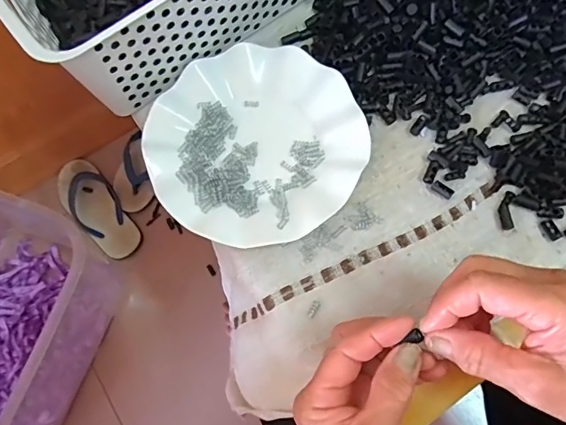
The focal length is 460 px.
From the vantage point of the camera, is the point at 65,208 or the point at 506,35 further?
the point at 65,208

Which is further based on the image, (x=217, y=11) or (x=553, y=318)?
(x=217, y=11)

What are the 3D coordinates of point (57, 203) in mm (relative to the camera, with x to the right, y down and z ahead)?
(-453, -19, 924)

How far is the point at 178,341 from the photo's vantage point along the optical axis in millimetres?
861

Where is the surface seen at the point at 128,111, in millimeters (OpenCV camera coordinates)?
(-141, -92, 419)

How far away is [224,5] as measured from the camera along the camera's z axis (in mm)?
382

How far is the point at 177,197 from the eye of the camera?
38.3cm

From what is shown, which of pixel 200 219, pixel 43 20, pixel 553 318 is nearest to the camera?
pixel 553 318

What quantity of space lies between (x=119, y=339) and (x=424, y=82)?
706 mm

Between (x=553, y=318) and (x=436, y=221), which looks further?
(x=436, y=221)

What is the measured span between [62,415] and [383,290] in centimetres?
69.0

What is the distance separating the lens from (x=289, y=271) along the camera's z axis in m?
0.38

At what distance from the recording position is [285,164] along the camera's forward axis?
1.323 ft

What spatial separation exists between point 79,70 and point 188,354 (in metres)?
0.63

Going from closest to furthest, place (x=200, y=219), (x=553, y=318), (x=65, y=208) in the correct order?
(x=553, y=318), (x=200, y=219), (x=65, y=208)

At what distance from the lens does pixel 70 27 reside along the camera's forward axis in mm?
416

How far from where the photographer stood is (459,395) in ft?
1.12

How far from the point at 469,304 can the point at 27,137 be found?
0.83 metres

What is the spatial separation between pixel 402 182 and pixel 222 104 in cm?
17.8

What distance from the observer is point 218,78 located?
42.5 centimetres

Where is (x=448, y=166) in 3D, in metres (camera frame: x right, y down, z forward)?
(0.141, -0.039, 0.392)

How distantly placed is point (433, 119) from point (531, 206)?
0.11 meters

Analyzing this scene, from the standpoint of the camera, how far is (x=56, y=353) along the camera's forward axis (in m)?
0.80
